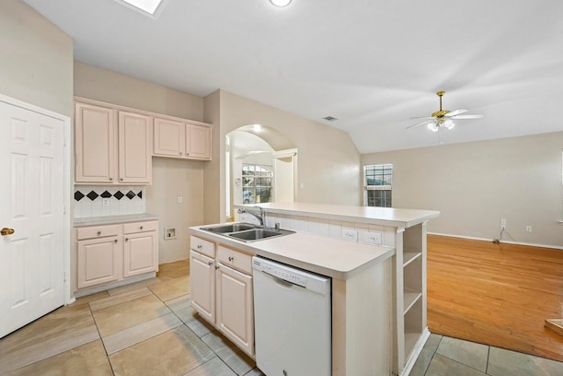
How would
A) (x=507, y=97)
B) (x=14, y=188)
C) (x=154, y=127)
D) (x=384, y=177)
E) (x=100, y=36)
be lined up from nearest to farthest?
(x=14, y=188) → (x=100, y=36) → (x=154, y=127) → (x=507, y=97) → (x=384, y=177)

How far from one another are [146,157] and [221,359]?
8.93ft

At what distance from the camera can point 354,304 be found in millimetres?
1187

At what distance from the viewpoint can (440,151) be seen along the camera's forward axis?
6085mm

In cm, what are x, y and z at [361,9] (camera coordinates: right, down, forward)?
(70, -158, 208)

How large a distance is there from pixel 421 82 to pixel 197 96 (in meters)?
3.58

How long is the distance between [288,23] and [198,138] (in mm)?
2203

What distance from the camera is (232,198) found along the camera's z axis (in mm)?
6150

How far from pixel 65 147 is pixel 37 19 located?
1.18 metres

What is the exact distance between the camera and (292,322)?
4.26 feet

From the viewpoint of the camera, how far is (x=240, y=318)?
1665 mm

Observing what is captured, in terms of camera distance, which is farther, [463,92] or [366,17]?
[463,92]

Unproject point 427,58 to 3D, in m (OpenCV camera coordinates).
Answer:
(1.75, -1.55, 2.83)

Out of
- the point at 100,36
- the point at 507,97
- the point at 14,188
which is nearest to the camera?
the point at 14,188

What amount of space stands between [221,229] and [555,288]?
13.5 ft

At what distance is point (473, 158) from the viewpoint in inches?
223

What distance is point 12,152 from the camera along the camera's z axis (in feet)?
6.49

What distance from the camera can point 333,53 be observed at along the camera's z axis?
9.15 ft

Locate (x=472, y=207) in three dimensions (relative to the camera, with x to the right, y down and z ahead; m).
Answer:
(4.56, 0.47, 5.66)

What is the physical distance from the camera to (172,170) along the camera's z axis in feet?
12.5

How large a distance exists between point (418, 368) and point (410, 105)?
4.23 metres

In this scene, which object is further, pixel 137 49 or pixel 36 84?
pixel 137 49

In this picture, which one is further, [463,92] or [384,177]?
[384,177]
